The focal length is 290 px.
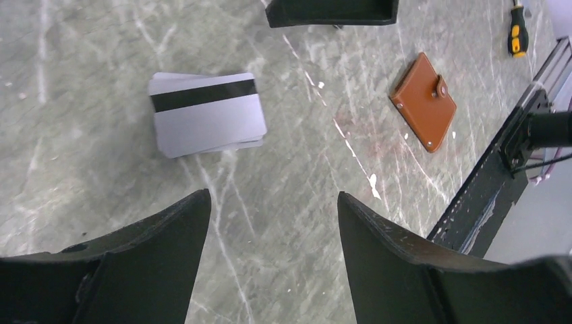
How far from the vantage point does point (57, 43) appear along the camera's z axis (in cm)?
19.3

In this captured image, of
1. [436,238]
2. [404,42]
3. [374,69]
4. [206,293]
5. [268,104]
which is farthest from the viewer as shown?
[436,238]

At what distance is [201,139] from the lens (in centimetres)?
22.9

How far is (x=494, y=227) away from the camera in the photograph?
476mm

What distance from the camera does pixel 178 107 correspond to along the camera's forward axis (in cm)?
22.0

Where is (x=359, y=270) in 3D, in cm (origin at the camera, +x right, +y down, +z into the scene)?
(2.7, 3.9, 10.6)

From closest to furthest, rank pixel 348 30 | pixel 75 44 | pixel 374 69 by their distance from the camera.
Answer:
pixel 75 44 < pixel 348 30 < pixel 374 69

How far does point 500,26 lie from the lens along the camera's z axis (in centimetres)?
48.8

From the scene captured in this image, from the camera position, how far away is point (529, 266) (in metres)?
0.038

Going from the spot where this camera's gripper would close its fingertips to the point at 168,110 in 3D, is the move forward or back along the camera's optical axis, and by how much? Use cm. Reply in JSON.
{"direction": "forward", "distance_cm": 6.7}

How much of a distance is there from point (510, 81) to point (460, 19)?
17.3cm

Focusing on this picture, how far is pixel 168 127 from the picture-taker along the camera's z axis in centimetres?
21.7

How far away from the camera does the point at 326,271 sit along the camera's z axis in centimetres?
30.9

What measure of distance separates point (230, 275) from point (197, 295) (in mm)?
30

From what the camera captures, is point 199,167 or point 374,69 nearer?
point 199,167

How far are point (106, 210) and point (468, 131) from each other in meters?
0.479

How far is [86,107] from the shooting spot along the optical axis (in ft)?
0.661

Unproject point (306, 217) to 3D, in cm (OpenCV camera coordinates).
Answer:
(2.2, 5.4, 29.5)

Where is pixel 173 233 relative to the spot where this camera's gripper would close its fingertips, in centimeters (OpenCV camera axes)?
(-3.3, 0.7, -4.9)

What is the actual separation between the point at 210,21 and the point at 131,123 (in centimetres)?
10.7

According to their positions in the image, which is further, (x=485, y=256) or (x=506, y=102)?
(x=506, y=102)

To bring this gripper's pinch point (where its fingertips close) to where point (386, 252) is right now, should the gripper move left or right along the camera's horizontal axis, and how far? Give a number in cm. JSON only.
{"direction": "right", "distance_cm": 3.4}

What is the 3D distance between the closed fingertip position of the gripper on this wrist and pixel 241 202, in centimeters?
11.7

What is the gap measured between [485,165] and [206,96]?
457 mm

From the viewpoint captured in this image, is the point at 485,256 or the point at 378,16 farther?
the point at 485,256

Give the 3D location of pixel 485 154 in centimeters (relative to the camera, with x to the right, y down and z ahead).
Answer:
(33.2, -1.6, 47.9)

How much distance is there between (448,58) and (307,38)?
0.800ft
